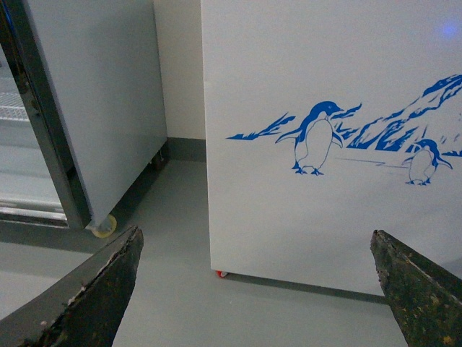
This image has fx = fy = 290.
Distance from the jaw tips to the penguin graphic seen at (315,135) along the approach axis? Roughly 32.2 cm.
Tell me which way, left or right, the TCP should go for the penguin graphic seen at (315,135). Right.
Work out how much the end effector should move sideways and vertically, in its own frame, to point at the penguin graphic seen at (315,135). Right: 11.6 cm and down: 8.9 cm.
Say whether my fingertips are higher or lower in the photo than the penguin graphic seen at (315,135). Lower.
